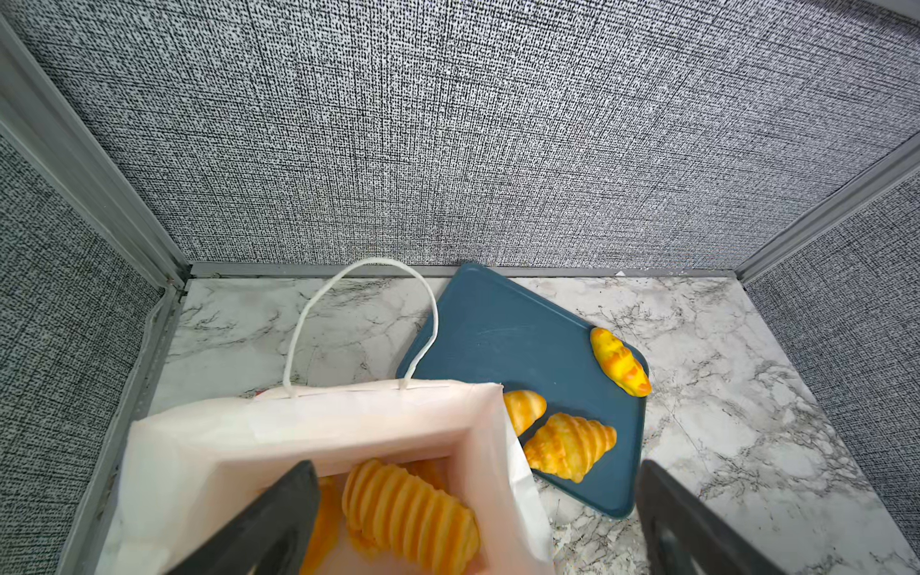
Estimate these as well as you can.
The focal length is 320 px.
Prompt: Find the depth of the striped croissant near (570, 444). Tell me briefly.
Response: The striped croissant near (570, 444) sits about 41.8 centimetres away.

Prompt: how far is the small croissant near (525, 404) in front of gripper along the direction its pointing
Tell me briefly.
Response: 26.6 centimetres from the fingertips.

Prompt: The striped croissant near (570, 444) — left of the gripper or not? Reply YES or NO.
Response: NO.

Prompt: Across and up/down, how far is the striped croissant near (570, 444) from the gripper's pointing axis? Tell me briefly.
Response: The gripper should go 13.4 centimetres right and 26.7 centimetres down.

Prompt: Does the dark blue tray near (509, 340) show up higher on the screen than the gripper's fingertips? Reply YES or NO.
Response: YES.

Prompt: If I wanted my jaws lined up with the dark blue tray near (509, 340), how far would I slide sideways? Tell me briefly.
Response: Close to 7.1 centimetres right.

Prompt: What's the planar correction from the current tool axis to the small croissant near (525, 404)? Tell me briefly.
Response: You'd move 8.0 centimetres right and 24.1 centimetres down.

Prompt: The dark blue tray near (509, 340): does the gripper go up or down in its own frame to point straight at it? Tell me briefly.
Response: It's down in the gripper's frame.

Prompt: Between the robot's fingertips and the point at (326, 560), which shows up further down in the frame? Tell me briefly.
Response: The point at (326, 560) is further down in the frame.

